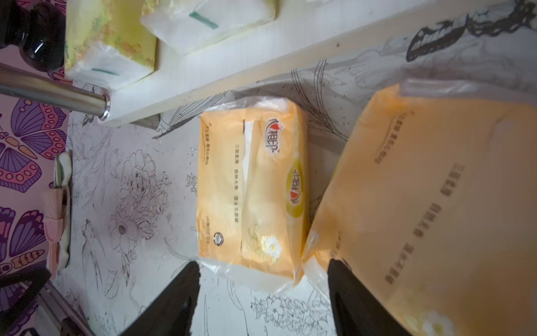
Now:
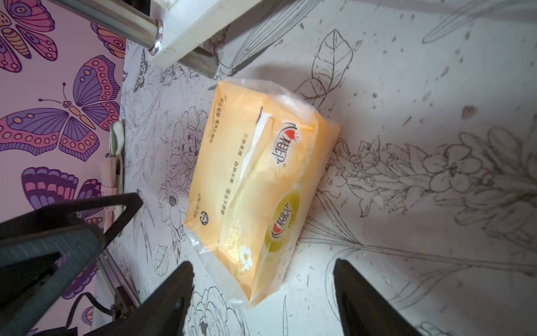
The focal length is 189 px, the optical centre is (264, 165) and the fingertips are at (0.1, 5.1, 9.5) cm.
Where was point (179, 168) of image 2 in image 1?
[128, 201]
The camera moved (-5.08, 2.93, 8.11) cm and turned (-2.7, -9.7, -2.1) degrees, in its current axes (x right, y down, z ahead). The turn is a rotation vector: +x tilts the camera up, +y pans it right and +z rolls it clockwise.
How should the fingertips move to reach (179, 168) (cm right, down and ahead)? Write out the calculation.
Match in image 1: (128, 201)
Lens distortion: small, but non-square pixels can throw off triangulation
Estimated depth ≈ 27.0 cm
Right of the camera = (x - centre x) × depth / focal length = (179 - 264) × 27.0 / 189 = -12.1 cm
Down from the camera = (y - centre y) × depth / focal length = (168 - 165) × 27.0 / 189 = 0.4 cm
Offset = (right, down, depth) - fingertips = (-12.1, 0.4, 27.0) - (0.1, 5.1, 9.5) = (-12.2, -4.7, 17.5) cm
Would the fingertips close on that exact spot? no
